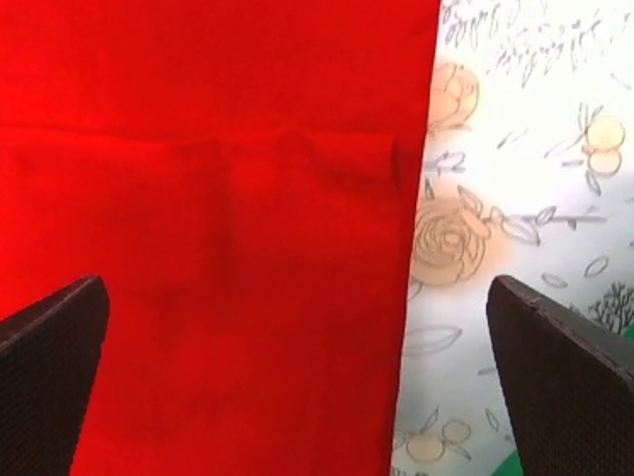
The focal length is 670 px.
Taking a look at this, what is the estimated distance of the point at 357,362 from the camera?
19.9cm

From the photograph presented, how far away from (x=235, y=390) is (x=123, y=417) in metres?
0.04

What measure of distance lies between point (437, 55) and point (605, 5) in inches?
1.71

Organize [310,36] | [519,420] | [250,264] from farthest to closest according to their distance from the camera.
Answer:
[250,264], [310,36], [519,420]

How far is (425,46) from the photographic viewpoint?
17.0 centimetres

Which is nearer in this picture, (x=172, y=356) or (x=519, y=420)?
(x=519, y=420)

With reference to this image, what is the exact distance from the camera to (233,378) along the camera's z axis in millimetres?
202

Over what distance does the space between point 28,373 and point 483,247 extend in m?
0.12

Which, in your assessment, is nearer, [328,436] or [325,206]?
[325,206]

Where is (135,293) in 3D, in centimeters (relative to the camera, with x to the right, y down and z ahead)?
(-5.3, 1.6, 19.4)

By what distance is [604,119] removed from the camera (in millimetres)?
176

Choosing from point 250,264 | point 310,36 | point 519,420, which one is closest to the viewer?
point 519,420

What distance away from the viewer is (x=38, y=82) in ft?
0.58

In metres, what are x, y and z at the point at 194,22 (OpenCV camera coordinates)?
(-0.032, -0.056, 0.170)

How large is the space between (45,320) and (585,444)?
8.9 centimetres

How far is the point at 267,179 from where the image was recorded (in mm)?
183

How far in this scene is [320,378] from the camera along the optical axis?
201 mm

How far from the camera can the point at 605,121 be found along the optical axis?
17.6 centimetres

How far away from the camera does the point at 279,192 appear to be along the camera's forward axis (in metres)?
0.18

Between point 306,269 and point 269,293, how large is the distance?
13 millimetres

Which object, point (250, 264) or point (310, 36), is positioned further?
point (250, 264)

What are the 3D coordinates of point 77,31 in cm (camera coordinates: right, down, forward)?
(-6.3, -5.4, 17.2)

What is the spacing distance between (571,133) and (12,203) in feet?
0.51
